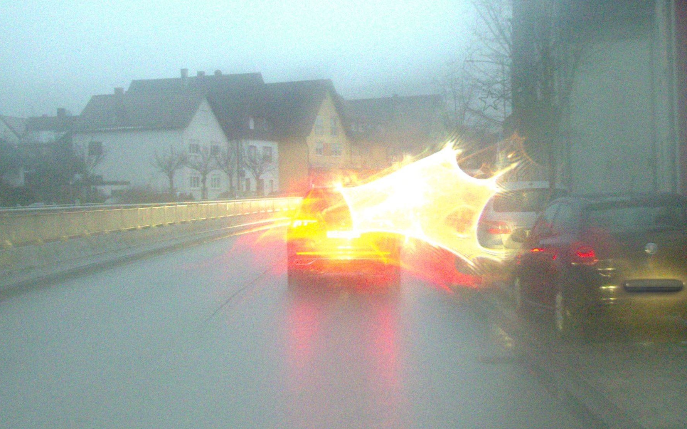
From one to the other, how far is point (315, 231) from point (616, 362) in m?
8.81

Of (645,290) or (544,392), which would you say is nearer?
(544,392)

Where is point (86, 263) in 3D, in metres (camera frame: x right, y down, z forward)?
(-4.85, 0.93, 24.92)

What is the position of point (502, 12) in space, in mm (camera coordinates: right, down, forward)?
(2140, -2702, 17798)

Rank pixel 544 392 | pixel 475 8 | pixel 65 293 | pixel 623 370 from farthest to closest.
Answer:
pixel 65 293
pixel 475 8
pixel 623 370
pixel 544 392

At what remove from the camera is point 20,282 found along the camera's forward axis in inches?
786

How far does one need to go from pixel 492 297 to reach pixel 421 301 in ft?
3.81

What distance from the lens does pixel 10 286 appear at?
61.9 feet

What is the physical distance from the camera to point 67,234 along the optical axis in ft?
84.2

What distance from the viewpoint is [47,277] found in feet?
67.5

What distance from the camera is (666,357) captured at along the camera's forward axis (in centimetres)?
1225

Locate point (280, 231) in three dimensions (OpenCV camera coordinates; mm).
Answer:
(-960, 256, 19983)

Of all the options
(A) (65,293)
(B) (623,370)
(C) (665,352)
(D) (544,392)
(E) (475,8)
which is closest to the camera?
(D) (544,392)

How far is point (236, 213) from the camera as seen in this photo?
4995cm

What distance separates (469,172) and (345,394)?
34661mm

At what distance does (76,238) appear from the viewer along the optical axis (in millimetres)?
26105

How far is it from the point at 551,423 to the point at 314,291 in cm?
1113

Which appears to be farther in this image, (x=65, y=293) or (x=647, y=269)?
(x=65, y=293)

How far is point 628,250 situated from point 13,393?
19.4 feet

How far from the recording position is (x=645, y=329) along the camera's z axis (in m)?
12.5

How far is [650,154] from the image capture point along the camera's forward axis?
37.8 m

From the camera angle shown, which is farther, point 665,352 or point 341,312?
point 341,312

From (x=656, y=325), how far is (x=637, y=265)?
601 mm
